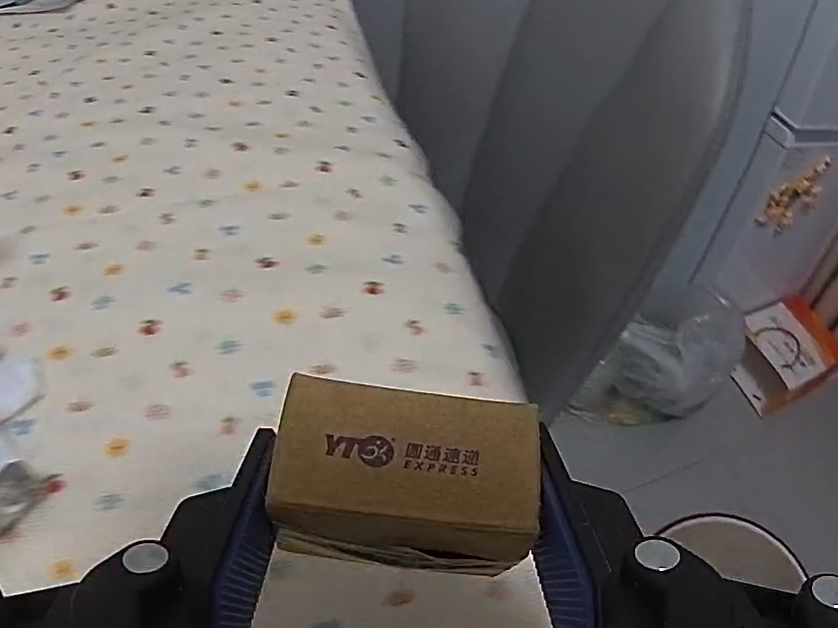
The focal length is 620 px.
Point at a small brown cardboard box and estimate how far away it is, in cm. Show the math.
Position in the image: (406, 477)
Edges: (272, 460), (539, 493)
Apparent size = √((539 − 272)² + (493 − 460)²) = 269 px
Real size ≈ 4.4 cm
Depth = focal length × real size / apparent size = 620 × 4.4 / 269 = 10.1 cm
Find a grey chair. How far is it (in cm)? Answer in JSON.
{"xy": [558, 68], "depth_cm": 53.2}
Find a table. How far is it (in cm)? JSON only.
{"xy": [159, 168], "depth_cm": 29.3}
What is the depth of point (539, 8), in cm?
53.8
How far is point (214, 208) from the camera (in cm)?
27.6
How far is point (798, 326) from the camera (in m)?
1.176
